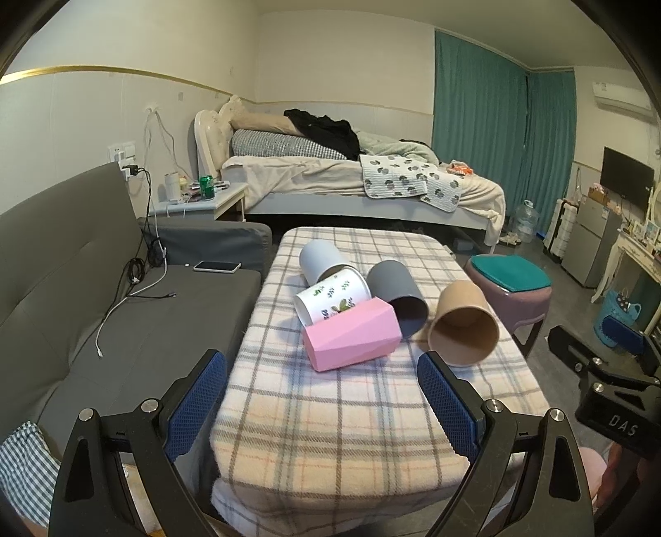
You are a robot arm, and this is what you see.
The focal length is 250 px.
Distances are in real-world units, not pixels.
dist pixel (316, 113) to pixel (360, 224):
1.71m.
spatial distance pixel (452, 254) to pixel (331, 231):
1.37m.
larger camera distance pixel (360, 224) or pixel (316, 113):
Pixel (316, 113).
measured depth of pixel (250, 198):
1.45m.
